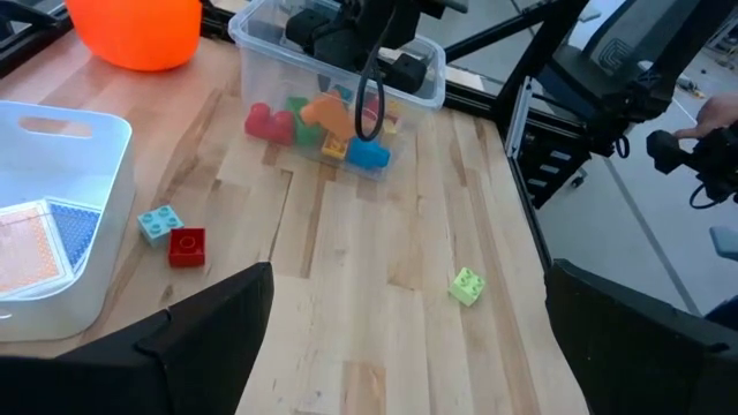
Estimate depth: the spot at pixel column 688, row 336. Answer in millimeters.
63 millimeters
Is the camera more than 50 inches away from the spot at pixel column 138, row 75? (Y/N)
N
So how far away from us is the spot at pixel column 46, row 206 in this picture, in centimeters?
31.8 centimeters
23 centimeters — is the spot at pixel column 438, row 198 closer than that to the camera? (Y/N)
N
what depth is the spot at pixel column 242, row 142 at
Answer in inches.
19.8 inches
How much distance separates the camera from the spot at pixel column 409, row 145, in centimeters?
61.4 centimeters
